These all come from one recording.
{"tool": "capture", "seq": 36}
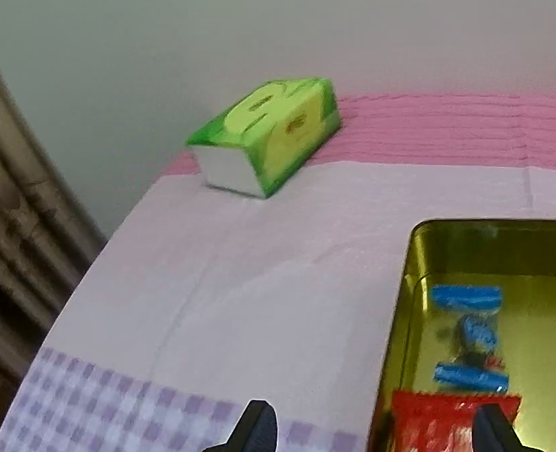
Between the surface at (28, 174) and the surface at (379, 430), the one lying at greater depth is the surface at (28, 174).
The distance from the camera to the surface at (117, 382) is 0.283 m.
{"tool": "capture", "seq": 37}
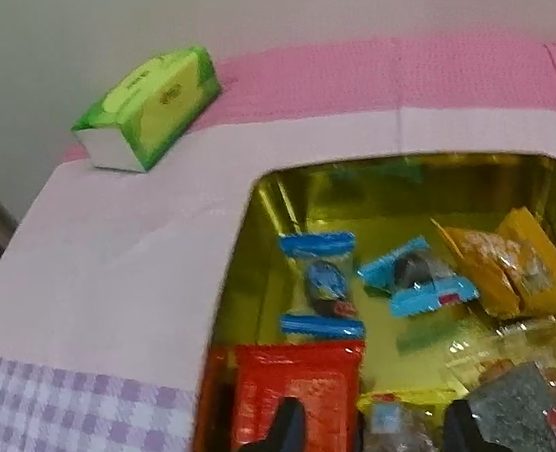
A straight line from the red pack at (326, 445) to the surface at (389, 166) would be 0.146 m long.
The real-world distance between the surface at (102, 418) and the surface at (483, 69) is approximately 0.418 m.
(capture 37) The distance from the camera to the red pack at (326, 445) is 0.144 m.
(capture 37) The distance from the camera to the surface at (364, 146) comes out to 0.305 m.
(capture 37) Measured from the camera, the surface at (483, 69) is 0.340 m away.
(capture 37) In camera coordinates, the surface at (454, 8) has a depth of 0.367 m.
